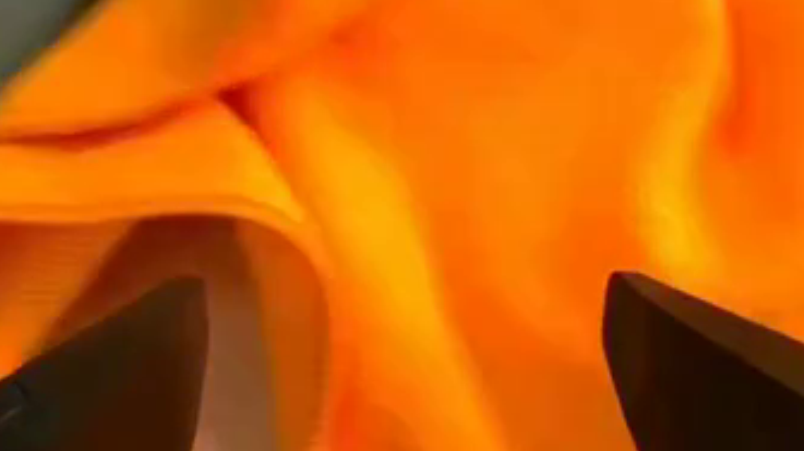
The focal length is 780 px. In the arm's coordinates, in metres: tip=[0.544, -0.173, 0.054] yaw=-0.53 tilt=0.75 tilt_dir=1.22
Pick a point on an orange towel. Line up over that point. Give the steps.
Orange towel: pixel (517, 56)
Where the gripper would land: (431, 352)
Gap right in the picture: about 0.019 m
Gap up in the picture: about 0.056 m
Picture right, in the arm's axes = (cos(yaw), sin(yaw)) = (cos(-0.53), sin(-0.53)) = (0.863, -0.506)
Picture up, in the arm's axes = (-sin(yaw), cos(yaw)) = (0.506, 0.863)
Move = gap right * picture right + gap up * picture up = 0.019 * (0.863, -0.506) + 0.056 * (0.506, 0.863) = (0.045, 0.039) m
Target = tip + move = (0.544, -0.173) + (0.045, 0.039) = (0.589, -0.134) m
Length of the move = sqrt(0.045^2 + 0.039^2) = 0.060 m
Lined up to begin with (within 0.02 m)? 0.060 >= 0.02, so no
